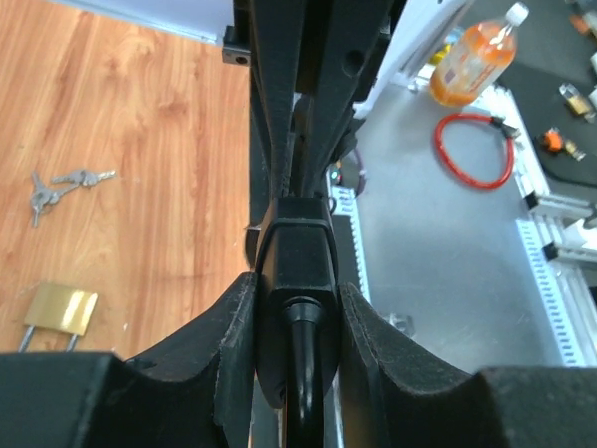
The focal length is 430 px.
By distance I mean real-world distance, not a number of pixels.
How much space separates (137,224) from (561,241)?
2.461 feet

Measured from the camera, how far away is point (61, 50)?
604mm

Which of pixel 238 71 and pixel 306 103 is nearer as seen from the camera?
pixel 306 103

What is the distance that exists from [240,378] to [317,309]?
0.03m

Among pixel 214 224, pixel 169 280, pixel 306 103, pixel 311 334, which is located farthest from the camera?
pixel 214 224

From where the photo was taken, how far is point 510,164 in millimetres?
844

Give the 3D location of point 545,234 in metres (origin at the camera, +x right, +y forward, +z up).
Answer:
(0.462, 0.800, -0.020)

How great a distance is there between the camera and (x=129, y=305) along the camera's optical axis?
471 millimetres

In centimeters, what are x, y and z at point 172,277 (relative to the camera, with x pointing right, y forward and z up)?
(-14.7, 50.4, -6.3)

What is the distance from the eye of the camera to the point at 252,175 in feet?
2.04

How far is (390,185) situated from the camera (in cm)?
71.0

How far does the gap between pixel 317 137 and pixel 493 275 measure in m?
0.62

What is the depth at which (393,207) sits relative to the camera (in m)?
0.69

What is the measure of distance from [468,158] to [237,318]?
81.1cm

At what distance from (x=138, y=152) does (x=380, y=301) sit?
380 mm

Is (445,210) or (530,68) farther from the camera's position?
(530,68)

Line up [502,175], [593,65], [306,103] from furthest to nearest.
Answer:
1. [593,65]
2. [502,175]
3. [306,103]

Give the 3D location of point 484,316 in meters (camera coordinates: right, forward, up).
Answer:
(0.281, 0.646, -0.140)

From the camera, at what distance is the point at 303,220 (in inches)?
5.13

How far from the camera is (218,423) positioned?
0.214 ft

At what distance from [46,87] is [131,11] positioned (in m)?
0.24

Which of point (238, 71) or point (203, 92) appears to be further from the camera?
point (238, 71)

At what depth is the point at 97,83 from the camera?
0.60 metres
